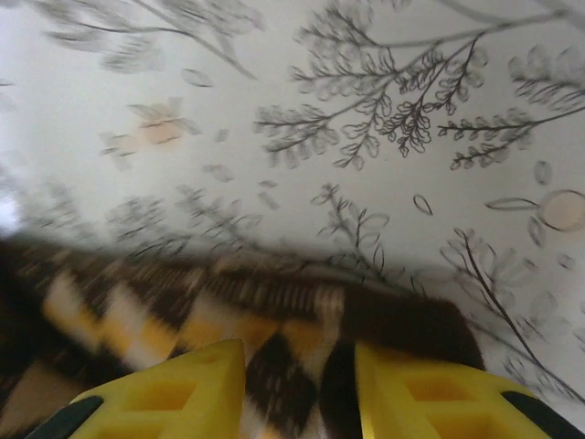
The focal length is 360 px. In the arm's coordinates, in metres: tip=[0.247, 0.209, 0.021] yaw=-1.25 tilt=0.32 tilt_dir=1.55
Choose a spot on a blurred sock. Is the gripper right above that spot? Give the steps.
Blurred sock: at (275, 320)
Going straight down, the gripper lands at: (299, 355)
Error right in the image ≈ -0.006 m
Error up in the image ≈ 0.009 m
Image right, in the arm's axes = (cos(yaw), sin(yaw)) = (cos(-1.25), sin(-1.25)) = (0.315, -0.949)
Image up, in the arm's axes = (-sin(yaw), cos(yaw)) = (0.949, 0.315)
Move = error right × image right + error up × image up = -0.006 × (0.315, -0.949) + 0.009 × (0.949, 0.315) = (0.007, 0.009) m
Target = tip + move = (0.247, 0.209) + (0.007, 0.009) = (0.254, 0.218) m
Length of the move = √(0.007² + 0.009²) = 0.011 m
Lined up (within 0.02 m)? 0.011 < 0.02, so yes
